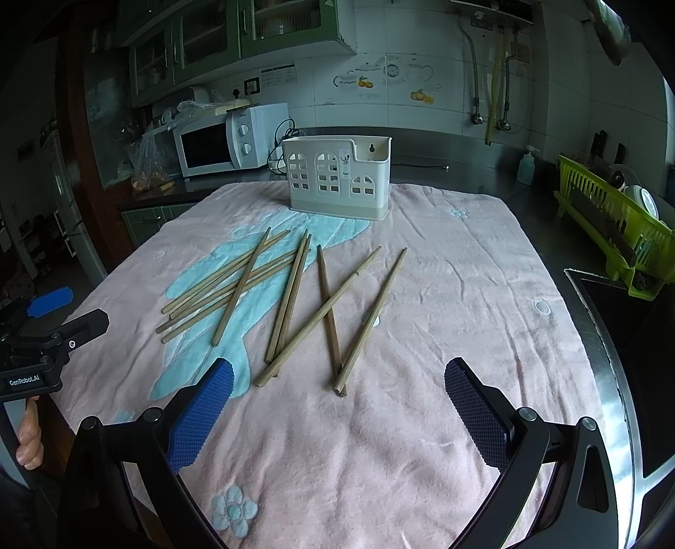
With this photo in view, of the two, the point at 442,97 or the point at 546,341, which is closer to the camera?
the point at 546,341

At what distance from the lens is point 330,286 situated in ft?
1.028

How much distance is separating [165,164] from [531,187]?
164.9 cm

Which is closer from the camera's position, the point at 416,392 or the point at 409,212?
the point at 416,392

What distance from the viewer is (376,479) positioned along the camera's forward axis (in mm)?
147

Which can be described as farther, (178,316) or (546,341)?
(178,316)

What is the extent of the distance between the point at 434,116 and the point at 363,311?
1.042m

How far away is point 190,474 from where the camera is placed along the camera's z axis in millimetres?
143

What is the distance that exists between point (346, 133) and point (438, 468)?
1199 millimetres

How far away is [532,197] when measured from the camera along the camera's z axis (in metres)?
0.640

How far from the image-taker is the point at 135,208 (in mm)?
910

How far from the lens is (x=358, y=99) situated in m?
0.913

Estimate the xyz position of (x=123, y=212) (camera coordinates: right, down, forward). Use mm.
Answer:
(-1072, -375, 938)

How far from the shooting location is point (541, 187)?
0.727 metres

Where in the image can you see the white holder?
(338, 182)

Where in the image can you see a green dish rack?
(630,219)

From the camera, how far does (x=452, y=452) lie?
0.155 meters

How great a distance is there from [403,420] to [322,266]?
216 millimetres

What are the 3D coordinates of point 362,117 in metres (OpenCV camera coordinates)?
(0.111, -0.748, 0.967)
